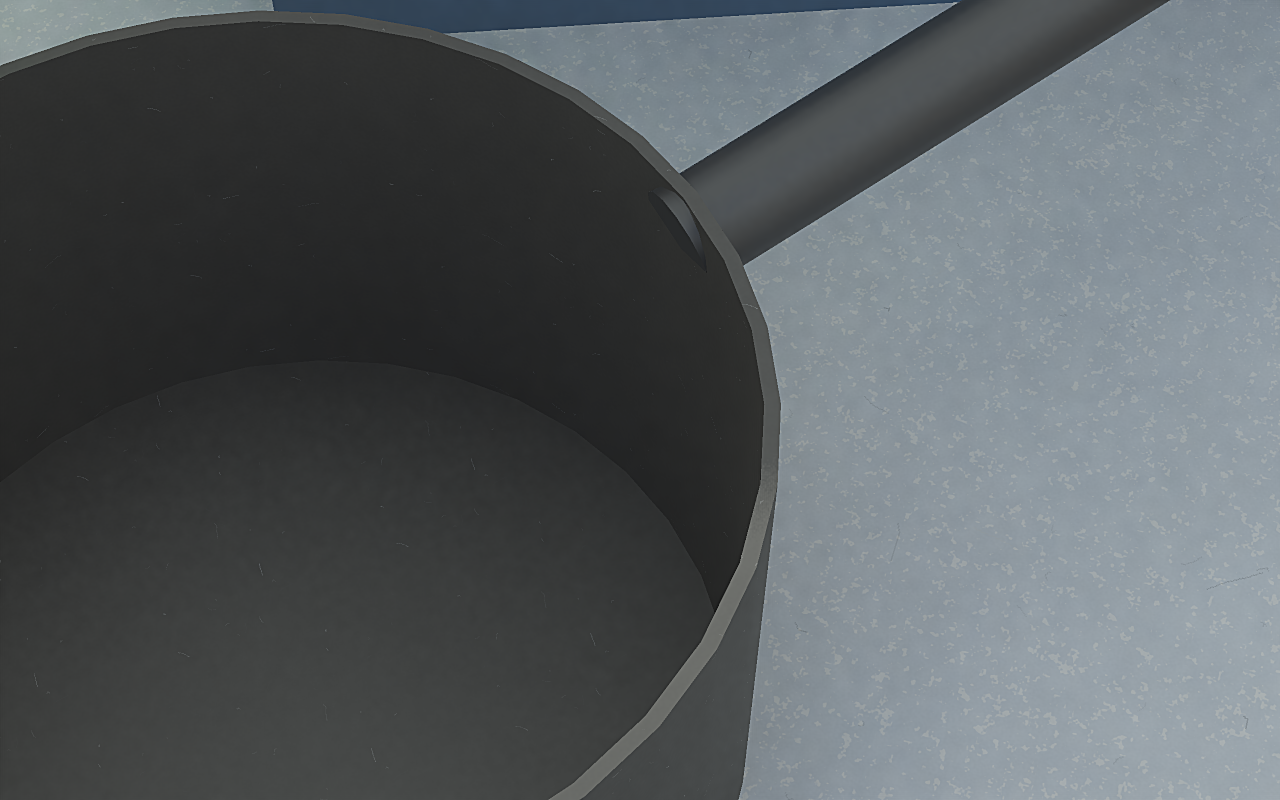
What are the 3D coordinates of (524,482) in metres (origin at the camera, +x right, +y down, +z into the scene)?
(-0.026, 0.019, 0.569)

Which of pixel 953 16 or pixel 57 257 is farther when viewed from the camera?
pixel 57 257

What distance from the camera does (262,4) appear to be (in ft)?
2.176

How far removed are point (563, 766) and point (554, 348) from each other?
3.70 inches

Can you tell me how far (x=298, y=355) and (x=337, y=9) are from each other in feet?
0.355

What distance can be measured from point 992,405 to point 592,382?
0.098 m

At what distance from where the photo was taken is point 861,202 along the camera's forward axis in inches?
24.49

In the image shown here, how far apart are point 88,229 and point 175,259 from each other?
0.024 m

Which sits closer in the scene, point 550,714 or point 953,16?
point 953,16

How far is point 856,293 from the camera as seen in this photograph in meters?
0.605

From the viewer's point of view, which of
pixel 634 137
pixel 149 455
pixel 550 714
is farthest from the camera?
pixel 149 455

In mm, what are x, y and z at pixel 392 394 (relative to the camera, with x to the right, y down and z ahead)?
(-58, -1, 584)

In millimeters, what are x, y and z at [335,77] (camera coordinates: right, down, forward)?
(-63, -66, 513)

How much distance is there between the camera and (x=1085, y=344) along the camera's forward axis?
0.596m

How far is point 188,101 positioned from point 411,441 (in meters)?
0.101

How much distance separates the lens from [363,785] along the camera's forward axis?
0.525 meters

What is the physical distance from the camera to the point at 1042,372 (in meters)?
0.591

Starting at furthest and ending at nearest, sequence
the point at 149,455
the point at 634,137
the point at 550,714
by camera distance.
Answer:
the point at 149,455 > the point at 550,714 > the point at 634,137

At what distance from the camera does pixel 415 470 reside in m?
0.571

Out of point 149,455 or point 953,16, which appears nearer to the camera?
point 953,16

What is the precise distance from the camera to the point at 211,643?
0.545 meters

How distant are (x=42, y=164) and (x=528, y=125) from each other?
102 millimetres

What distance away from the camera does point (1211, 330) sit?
59.8 cm
